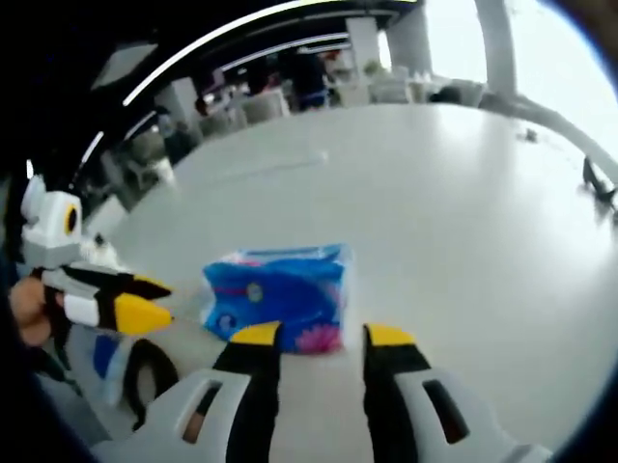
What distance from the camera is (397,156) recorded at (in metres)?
0.341

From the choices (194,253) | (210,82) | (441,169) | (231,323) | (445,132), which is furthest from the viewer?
(210,82)

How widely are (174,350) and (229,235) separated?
6.83 inches

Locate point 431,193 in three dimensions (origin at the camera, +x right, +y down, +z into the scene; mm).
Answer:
(155, -59, 249)

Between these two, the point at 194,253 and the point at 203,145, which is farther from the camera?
the point at 203,145

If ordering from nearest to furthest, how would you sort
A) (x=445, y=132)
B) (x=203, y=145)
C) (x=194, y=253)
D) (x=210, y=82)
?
1. (x=194, y=253)
2. (x=445, y=132)
3. (x=203, y=145)
4. (x=210, y=82)

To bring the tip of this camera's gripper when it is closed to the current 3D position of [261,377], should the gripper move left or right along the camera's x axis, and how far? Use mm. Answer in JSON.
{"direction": "left", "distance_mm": 31}

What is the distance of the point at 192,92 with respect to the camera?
279.8cm

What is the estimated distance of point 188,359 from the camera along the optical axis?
0.484 feet

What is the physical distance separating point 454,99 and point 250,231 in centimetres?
236.0

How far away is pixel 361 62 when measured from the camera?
2423 millimetres

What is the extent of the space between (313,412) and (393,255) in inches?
6.28

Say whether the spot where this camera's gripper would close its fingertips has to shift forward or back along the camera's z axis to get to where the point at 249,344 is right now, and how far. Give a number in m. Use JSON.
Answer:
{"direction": "back", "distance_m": 0.049}

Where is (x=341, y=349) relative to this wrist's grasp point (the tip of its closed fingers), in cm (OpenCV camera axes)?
(0.6, 3.2, 1.3)

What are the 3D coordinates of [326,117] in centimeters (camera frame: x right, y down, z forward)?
(3.2, -44.4, 67.5)

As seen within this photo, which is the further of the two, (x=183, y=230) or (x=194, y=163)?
(x=194, y=163)

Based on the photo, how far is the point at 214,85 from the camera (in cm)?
223.9

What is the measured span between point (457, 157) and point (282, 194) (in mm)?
337

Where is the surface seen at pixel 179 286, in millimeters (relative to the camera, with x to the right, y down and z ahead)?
(-184, 67, 221)

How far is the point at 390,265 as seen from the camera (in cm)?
18.7

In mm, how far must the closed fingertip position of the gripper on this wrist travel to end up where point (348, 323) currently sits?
35

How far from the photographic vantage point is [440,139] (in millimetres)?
381

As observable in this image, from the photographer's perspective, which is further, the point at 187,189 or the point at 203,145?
the point at 203,145

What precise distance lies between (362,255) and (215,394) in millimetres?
178

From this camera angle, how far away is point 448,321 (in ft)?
0.437

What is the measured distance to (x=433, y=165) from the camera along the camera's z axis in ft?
0.987

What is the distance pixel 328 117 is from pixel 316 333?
2.411ft
